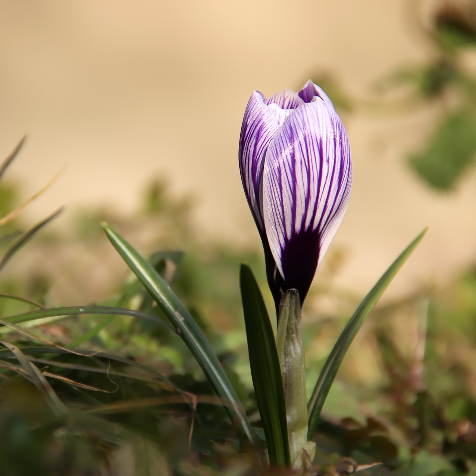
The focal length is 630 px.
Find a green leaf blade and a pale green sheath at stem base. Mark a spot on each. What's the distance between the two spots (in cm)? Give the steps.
Green leaf blade: pixel (182, 325), depth ≈ 13.1 cm
Pale green sheath at stem base: pixel (293, 378), depth ≈ 12.1 cm
Offset in the image plane ≈ 2.3 cm
Depth offset = 13.1 - 12.1 = 1.0 cm
Total distance = √(offset in the image plane² + depth offset²) = √(2.3² + 1.0²) = 2.5 cm
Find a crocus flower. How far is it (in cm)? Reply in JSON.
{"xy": [295, 181], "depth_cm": 11.7}
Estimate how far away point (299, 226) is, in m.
0.12
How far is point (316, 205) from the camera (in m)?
0.12
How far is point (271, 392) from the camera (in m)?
0.12
